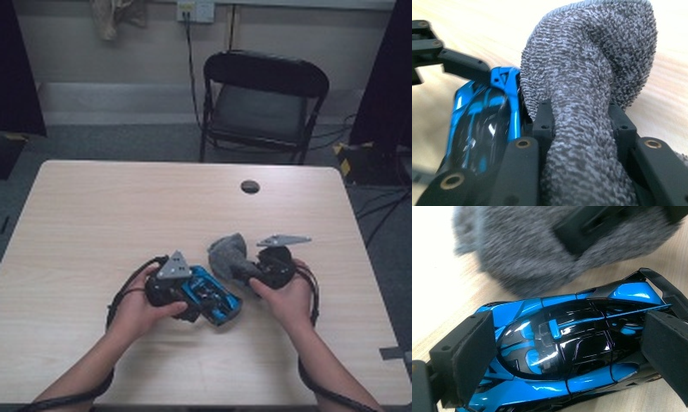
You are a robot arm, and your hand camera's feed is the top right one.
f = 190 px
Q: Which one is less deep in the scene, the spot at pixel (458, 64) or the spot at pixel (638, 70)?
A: The spot at pixel (638, 70)
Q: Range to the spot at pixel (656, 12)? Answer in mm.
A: 187 mm
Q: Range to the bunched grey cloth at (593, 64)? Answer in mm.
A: 80 mm
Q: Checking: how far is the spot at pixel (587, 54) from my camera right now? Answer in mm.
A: 81 mm
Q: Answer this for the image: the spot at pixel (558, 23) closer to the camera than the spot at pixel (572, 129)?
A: No
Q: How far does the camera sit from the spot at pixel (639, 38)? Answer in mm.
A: 85 mm
